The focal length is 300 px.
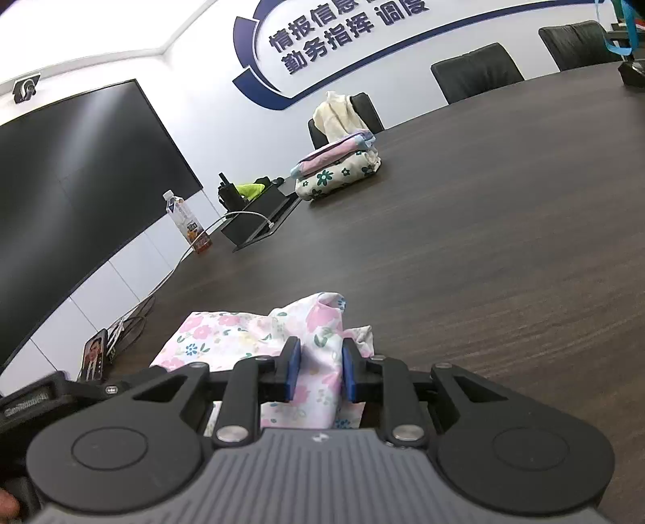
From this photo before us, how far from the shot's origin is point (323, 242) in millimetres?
380

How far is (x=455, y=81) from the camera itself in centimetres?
127.9

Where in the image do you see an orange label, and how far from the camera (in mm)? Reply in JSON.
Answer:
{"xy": [187, 224], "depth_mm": 829}

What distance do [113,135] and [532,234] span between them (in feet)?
9.018

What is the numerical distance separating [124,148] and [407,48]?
8.147 ft

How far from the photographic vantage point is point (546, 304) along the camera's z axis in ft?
0.427

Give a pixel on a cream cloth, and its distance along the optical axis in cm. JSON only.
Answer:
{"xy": [336, 115], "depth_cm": 173.0}

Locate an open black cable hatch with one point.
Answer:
[258, 224]

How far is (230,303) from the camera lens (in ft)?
1.225

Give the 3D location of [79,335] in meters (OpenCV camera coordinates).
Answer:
(-1.522, 0.393, 1.408)

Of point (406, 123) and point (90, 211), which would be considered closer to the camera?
point (406, 123)

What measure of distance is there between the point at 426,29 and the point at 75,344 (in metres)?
3.432

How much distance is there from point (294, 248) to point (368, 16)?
8.416ft

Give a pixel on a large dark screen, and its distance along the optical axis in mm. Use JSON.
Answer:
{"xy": [81, 173], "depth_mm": 1584}

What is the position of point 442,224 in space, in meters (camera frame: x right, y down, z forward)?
(0.110, -0.045, 0.259)

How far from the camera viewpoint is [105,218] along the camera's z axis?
1.739 meters

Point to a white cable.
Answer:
[169,274]

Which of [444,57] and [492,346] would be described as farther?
[444,57]

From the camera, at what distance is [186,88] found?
259.3 cm

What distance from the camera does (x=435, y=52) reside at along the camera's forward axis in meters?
1.846

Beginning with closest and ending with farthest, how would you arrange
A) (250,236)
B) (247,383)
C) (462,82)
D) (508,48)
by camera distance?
1. (247,383)
2. (250,236)
3. (462,82)
4. (508,48)

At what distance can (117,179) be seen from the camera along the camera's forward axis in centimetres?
186.0
